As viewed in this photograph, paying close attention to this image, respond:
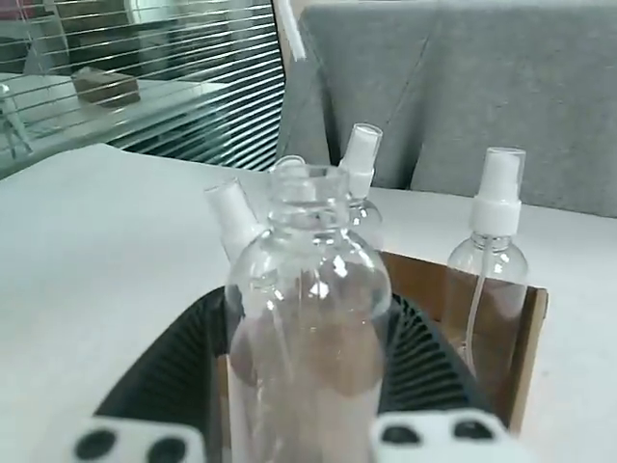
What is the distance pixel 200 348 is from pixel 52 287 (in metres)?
0.41

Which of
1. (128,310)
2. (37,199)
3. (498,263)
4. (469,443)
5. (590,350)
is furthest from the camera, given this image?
(37,199)

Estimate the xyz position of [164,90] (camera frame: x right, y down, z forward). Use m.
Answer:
(-0.311, -0.302, 0.984)

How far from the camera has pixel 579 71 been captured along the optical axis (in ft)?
1.22

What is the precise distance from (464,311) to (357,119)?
308 mm

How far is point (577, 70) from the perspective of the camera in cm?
37.1

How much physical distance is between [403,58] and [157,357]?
0.42m

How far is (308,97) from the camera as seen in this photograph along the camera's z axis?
521 mm

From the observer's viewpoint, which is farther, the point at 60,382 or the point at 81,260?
the point at 81,260

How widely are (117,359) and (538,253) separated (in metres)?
0.38

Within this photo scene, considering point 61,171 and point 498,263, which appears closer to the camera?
point 498,263

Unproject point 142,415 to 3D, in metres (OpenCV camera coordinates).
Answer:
(-0.029, 0.034, 0.079)

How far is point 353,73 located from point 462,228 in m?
0.20

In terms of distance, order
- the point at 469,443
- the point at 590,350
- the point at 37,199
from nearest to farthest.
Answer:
the point at 469,443 → the point at 590,350 → the point at 37,199

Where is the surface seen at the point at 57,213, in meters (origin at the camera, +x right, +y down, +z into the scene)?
(-0.330, -0.015, 0.591)

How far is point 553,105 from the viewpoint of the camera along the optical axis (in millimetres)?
393

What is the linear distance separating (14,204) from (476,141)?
62.0 cm

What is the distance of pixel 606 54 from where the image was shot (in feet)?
1.16

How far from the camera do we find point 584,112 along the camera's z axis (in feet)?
1.25

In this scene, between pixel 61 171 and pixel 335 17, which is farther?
pixel 61 171

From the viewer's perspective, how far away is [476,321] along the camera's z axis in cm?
24.5

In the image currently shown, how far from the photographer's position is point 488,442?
7.2 cm

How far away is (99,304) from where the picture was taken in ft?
1.34
